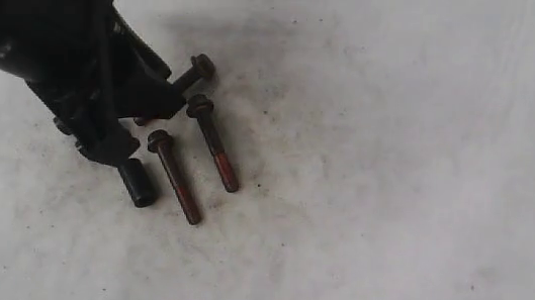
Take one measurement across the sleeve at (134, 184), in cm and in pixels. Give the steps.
Physical size: about 1.9 cm
Edge pixels: (126, 188), (150, 177)
Size in the image = sqrt((150 - 126)^2 + (188 - 177)^2) = 26 px
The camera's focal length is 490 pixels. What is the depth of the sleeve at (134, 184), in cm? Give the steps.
Depth = focal length * physical size / size in the image = 490 * 1.9 / 26 = 35.8 cm
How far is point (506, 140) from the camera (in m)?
0.28
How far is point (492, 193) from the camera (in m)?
0.28
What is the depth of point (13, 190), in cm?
42.3
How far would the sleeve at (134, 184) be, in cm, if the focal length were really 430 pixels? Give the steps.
Depth = focal length * physical size / size in the image = 430 * 1.9 / 26 = 31.4 cm
